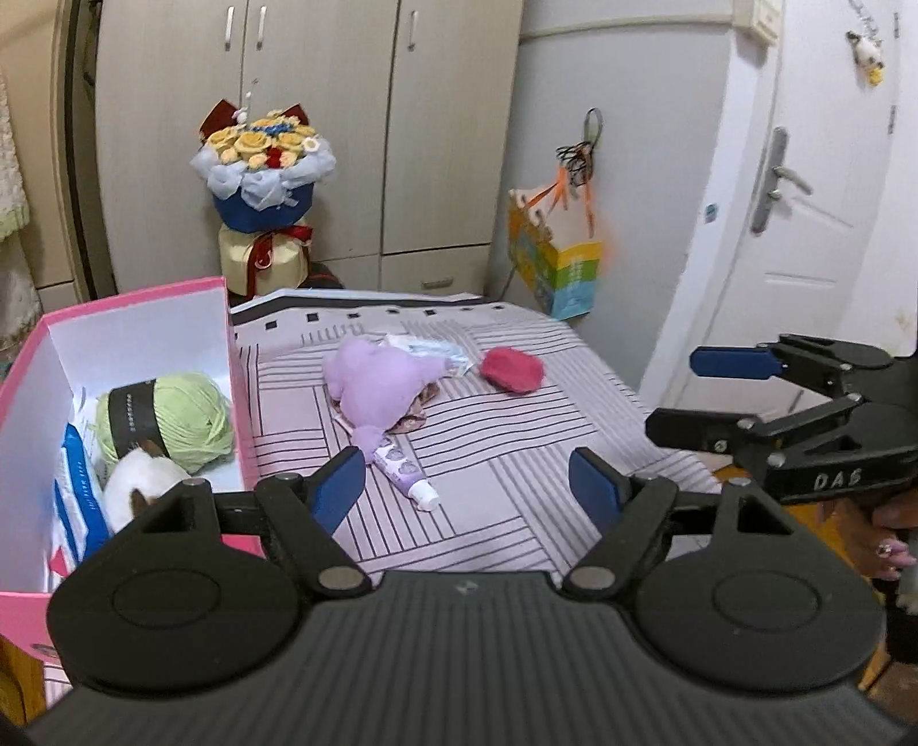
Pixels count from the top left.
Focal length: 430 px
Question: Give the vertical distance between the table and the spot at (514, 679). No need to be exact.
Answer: 22 cm

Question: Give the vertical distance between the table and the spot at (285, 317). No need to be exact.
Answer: 0 cm

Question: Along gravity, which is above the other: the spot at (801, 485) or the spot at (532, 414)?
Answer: the spot at (801, 485)

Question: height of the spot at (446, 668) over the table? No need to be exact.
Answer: 21 cm

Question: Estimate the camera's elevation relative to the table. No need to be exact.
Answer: 27 cm

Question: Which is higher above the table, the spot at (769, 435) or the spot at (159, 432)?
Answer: the spot at (769, 435)

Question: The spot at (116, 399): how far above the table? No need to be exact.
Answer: 8 cm

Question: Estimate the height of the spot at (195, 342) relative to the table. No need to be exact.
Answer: 5 cm

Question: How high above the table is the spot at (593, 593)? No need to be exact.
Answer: 21 cm

